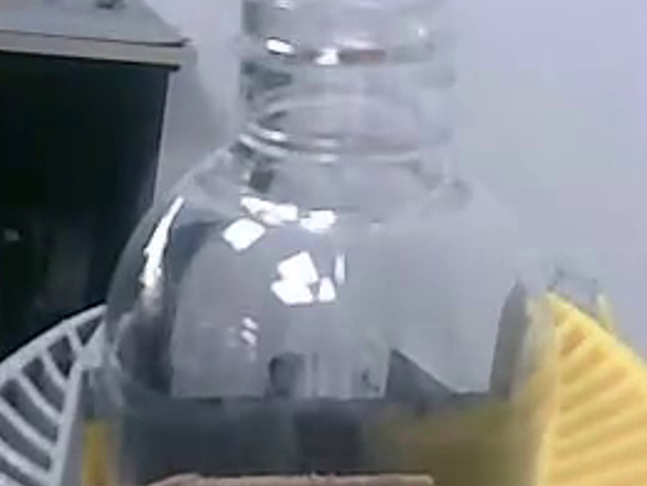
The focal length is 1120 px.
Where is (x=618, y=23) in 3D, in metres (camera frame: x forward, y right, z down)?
(1.125, 0.297, -0.220)

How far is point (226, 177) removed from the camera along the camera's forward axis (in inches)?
4.16

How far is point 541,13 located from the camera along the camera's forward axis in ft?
4.087

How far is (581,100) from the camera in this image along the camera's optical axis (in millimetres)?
1184

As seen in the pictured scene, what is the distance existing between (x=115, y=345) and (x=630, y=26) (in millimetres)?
1076

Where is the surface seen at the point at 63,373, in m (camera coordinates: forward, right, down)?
(0.111, -0.025, 0.013)

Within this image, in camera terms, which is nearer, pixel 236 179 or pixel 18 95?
pixel 236 179

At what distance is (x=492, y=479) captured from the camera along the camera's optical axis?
104 millimetres

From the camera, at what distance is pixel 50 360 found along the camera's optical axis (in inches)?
4.39

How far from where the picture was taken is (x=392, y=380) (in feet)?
0.330

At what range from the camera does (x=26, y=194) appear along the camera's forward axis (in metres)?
1.702

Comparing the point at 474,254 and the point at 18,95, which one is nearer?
the point at 474,254

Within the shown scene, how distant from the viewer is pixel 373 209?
102mm

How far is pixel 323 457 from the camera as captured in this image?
3.96 inches

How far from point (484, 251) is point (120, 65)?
1622mm

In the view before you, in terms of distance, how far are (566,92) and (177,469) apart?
115.2cm

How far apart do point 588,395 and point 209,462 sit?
0.037 meters

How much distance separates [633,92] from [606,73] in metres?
0.048

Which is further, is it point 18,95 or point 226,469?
point 18,95

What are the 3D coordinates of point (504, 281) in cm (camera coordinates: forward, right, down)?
(10.6, 1.7, 0.3)
